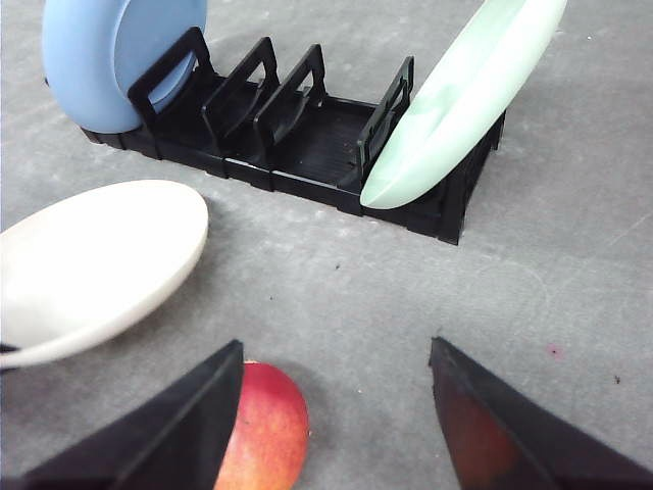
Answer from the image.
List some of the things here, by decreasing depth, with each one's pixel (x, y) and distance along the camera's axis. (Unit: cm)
1. black dish rack: [290, 136], 42.9 cm
2. white plate: [82, 270], 38.1 cm
3. white plate: [94, 51], 36.1 cm
4. red apple: [266, 449], 22.8 cm
5. white plate: [489, 62], 22.1 cm

